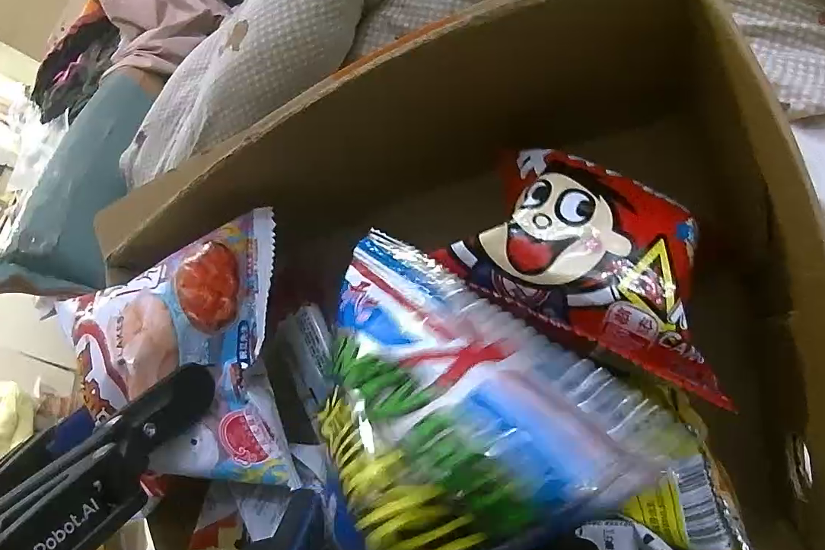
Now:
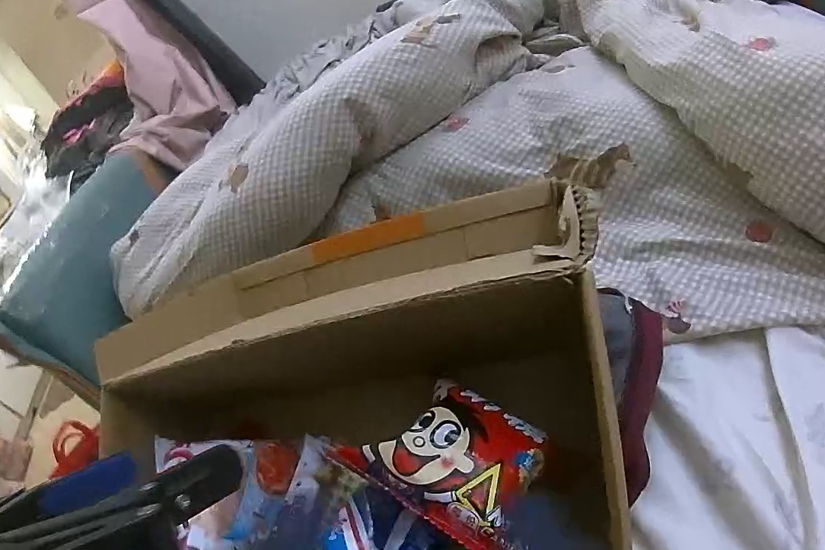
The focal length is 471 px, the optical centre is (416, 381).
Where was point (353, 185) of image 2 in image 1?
[370, 22]
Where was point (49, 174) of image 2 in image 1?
[45, 119]
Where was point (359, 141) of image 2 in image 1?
out of view
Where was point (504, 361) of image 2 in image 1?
[593, 137]
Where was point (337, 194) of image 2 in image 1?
[354, 34]
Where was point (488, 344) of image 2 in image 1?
[574, 105]
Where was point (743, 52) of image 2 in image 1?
out of view
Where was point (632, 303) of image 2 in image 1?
hidden
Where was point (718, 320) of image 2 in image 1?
[819, 99]
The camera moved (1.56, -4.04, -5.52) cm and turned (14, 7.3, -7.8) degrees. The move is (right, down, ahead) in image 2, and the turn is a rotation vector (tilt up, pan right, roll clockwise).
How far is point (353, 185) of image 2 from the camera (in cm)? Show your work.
In image 1: (370, 22)
Lens distortion: too large to triangulate
Depth ≈ 44.9 cm
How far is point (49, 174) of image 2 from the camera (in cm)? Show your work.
In image 1: (45, 119)
Lens distortion: too large to triangulate
Depth ≈ 67.1 cm
